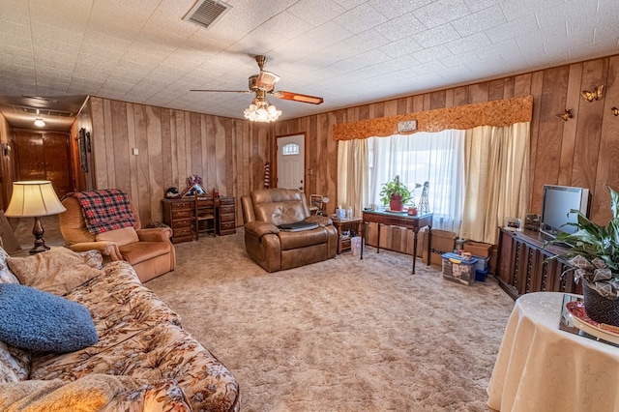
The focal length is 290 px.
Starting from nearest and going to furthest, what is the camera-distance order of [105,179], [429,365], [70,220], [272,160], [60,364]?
[60,364], [429,365], [70,220], [105,179], [272,160]

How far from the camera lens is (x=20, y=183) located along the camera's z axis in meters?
2.53

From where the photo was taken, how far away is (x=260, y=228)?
380cm

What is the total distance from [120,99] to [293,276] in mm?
4038

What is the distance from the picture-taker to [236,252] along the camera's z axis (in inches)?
182

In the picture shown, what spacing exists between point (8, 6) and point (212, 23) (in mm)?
1377

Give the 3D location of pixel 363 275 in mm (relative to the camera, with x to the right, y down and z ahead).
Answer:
(676, 871, 3703)

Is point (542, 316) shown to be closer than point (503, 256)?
Yes

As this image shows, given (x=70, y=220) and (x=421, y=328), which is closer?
(x=421, y=328)

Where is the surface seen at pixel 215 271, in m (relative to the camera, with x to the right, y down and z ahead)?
(-1.21, 0.84, 3.78)

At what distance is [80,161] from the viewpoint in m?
6.25

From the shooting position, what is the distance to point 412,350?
2.16m

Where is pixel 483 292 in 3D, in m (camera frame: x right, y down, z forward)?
(1.89, 0.94, 3.20)

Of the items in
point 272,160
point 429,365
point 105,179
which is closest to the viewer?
point 429,365

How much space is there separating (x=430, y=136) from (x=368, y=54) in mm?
1847

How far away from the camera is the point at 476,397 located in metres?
1.72

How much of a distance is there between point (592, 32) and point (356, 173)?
3257mm

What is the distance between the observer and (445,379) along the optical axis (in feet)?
6.12

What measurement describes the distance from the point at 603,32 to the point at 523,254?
1977mm

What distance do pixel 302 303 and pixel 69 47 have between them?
3.28 m

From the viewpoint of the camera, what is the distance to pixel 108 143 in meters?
4.84

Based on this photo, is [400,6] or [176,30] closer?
[400,6]

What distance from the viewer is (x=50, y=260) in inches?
85.6
